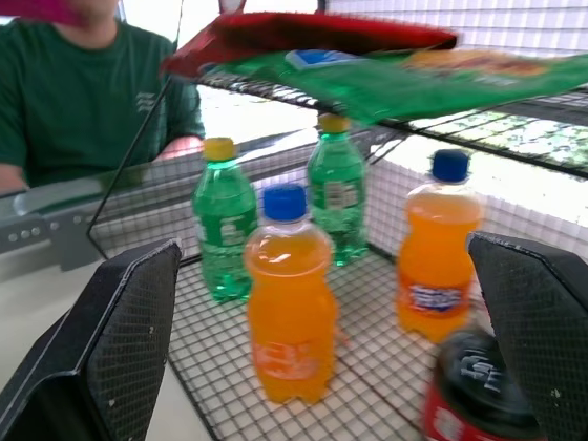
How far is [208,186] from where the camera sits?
0.357m

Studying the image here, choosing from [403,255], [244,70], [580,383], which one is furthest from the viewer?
[403,255]

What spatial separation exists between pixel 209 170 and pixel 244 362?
0.535 feet

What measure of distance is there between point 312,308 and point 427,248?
0.105 metres

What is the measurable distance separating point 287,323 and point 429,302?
13.0 centimetres

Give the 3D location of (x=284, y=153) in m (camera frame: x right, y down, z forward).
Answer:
(-0.015, -0.100, 0.630)

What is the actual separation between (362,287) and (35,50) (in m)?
0.733

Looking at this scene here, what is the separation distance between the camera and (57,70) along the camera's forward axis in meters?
0.765

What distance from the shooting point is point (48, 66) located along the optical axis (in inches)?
29.85

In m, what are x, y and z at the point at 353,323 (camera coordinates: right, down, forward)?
(0.053, 0.092, 0.368)

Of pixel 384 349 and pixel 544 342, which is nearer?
pixel 544 342

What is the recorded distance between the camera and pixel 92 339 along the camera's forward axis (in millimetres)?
59

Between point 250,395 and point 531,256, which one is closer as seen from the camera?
point 531,256

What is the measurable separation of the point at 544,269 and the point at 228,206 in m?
0.296

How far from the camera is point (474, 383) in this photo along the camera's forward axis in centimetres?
18.5

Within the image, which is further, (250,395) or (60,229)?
(60,229)

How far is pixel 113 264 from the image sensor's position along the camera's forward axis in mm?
76

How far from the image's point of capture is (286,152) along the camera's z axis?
2.067 ft

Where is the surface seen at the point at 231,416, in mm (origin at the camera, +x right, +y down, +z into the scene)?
(-43, 135, 280)

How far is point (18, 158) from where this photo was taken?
0.752m

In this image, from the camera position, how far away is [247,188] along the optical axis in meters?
0.364

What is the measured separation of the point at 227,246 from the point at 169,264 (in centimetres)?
27.4

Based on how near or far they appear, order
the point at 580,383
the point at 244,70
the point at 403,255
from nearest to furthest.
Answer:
the point at 580,383
the point at 244,70
the point at 403,255
